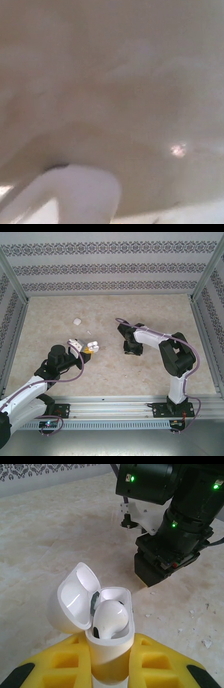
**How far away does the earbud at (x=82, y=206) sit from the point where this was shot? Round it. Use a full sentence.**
The scene depth at the earbud at (x=82, y=206) is 9 centimetres.

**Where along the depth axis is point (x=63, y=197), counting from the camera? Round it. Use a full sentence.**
The z-distance from the camera to point (x=63, y=197) is 9 centimetres.

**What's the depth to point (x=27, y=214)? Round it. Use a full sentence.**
In camera coordinates, point (x=27, y=214) has a depth of 10 centimetres.

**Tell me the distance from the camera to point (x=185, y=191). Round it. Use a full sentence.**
Along the camera's viewing axis, point (x=185, y=191) is 11 centimetres out.

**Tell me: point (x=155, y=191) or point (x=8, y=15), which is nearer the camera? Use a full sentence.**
In this photo, of point (x=155, y=191) and point (x=8, y=15), the one closer to the camera is point (x=8, y=15).

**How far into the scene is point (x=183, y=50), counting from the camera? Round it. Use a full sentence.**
Point (x=183, y=50) appears at a camera distance of 9 centimetres.

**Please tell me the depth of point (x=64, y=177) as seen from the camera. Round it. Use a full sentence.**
Point (x=64, y=177) sits 10 centimetres from the camera.

